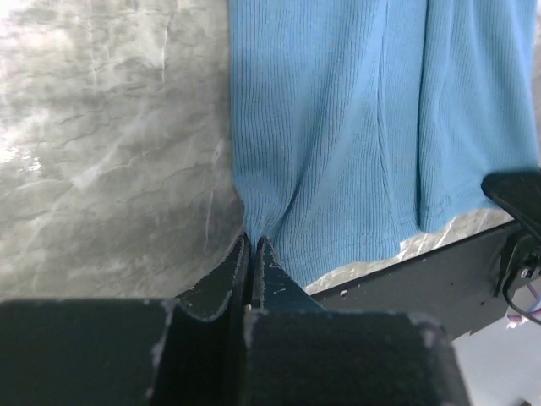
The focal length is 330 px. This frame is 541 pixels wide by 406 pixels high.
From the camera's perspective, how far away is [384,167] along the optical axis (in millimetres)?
180

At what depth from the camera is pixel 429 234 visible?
0.245 metres

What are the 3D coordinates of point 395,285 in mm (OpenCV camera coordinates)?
(92, 59, 242)

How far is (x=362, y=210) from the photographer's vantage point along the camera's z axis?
180 mm

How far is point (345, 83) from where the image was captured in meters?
0.149

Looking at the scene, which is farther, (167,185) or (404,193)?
(404,193)

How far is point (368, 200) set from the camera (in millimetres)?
180

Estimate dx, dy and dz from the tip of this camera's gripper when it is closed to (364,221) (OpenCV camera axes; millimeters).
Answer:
(58, -9, 33)

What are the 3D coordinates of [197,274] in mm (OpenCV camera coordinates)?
(-35, 33, 159)

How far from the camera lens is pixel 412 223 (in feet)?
0.692

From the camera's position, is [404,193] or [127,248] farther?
[404,193]

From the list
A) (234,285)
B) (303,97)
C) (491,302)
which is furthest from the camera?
(491,302)

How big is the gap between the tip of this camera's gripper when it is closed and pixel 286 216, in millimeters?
21

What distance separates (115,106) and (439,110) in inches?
6.61

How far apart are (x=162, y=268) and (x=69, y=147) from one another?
0.209 ft

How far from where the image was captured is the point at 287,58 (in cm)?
13.9

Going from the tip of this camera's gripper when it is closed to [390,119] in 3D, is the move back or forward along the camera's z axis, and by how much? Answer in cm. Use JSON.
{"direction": "forward", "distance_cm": 2.7}

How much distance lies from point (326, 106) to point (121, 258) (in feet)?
0.367

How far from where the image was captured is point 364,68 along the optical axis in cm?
15.2

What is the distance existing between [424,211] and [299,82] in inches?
4.65

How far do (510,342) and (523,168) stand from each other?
1.082 feet

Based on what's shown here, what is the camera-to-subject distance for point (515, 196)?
8.10 inches

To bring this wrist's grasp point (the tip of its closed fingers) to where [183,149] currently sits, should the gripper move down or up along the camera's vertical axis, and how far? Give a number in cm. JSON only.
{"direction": "up", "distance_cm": 4.0}

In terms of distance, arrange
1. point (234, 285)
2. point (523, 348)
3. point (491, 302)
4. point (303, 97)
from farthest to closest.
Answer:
point (523, 348) > point (491, 302) > point (303, 97) > point (234, 285)

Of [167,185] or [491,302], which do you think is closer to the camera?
[167,185]

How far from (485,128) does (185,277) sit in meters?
0.197

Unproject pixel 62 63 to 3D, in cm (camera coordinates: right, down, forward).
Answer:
(-6.7, -4.6, 10.6)
